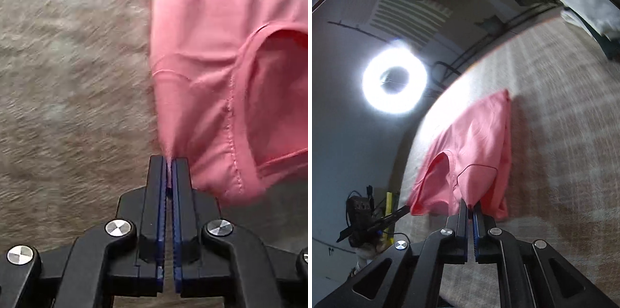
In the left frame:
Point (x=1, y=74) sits 151 mm from the camera.
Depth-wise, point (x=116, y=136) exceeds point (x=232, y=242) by 93 mm.
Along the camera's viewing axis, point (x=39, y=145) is 152 mm out.
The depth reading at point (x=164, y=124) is 160 mm.
